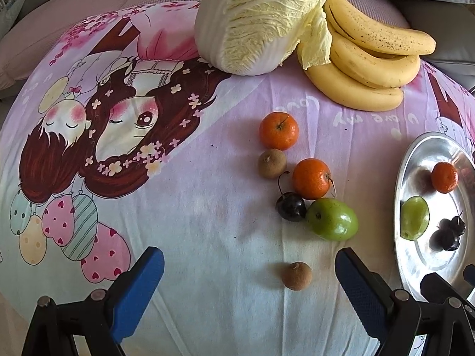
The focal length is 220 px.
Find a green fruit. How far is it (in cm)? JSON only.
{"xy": [330, 218], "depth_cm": 16.4}
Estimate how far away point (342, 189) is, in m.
0.20
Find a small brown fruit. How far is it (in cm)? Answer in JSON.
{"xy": [297, 275], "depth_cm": 16.5}
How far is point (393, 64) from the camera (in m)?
0.18
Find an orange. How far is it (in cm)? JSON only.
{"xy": [277, 128], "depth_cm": 18.8}
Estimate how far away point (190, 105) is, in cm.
21.9
